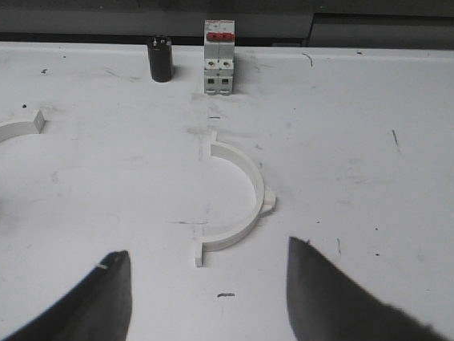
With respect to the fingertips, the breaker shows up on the right side of the frame.
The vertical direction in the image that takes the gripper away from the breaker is down.
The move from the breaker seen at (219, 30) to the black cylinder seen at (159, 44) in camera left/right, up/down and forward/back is 71 mm to the left, 11 mm down and 15 mm forward.
